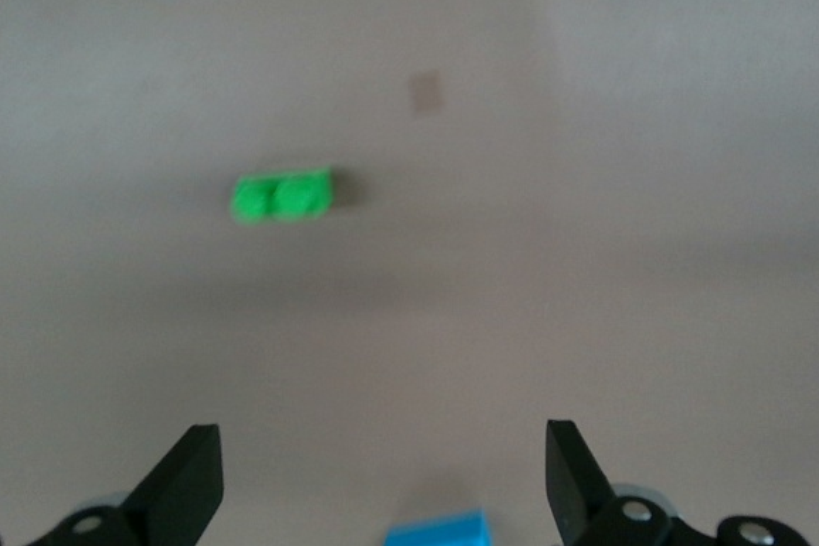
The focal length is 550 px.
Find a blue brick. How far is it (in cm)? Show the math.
Position in the image: (459, 536)
Edge pixels: (388, 534), (489, 534)
Span in pixels = 489 - 388 = 101 px
Physical span ~ 9.5 cm
Distance from the camera = focal length * physical span / span in pixels = 550 * 9.5 / 101 = 51.7 cm
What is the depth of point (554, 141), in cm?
42.3
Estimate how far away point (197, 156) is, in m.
0.45
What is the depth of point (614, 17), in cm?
39.9
